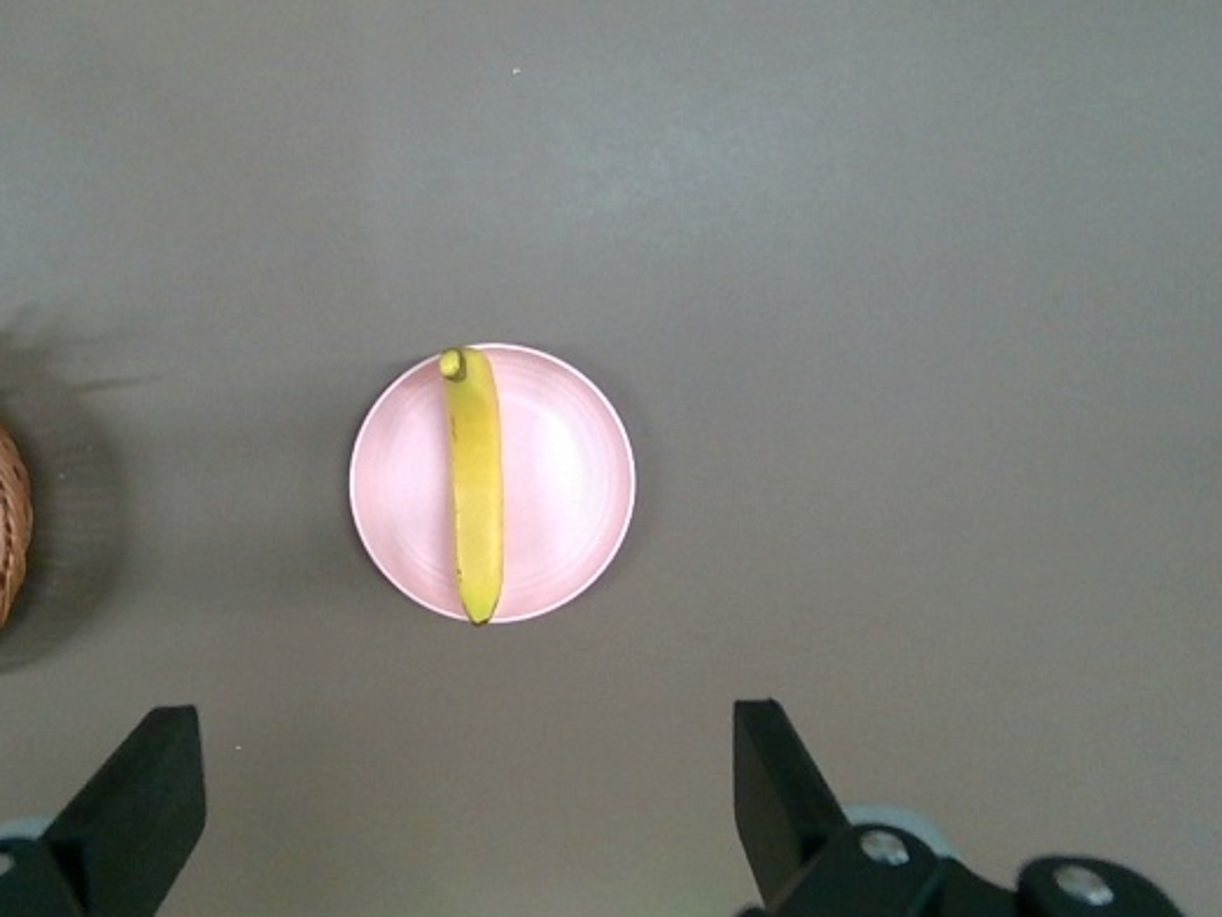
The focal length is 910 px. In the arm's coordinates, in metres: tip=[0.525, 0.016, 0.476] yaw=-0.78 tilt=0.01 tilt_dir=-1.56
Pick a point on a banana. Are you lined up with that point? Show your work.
Banana: pixel (472, 409)
Spot straight below the gripper: (499, 401)
Offset right in the picture: about -0.018 m
Offset up in the picture: about -0.003 m
Picture right, in the arm's axes = (cos(yaw), sin(yaw)) = (cos(-0.78), sin(-0.78)) = (0.711, -0.703)
Picture up, in the arm's axes = (-sin(yaw), cos(yaw)) = (0.703, 0.711)
Move = offset right * picture right + offset up * picture up = -0.018 * (0.711, -0.703) + (-0.003) * (0.703, 0.711) = (-0.015, 0.011) m
Goal = tip + move = (0.525, 0.016) + (-0.015, 0.011) = (0.510, 0.027) m
Distance to move = sqrt((-0.015)^2 + 0.011^2) = 0.019 m
Lined up (within 0.02 m)? 0.019 < 0.02, so yes
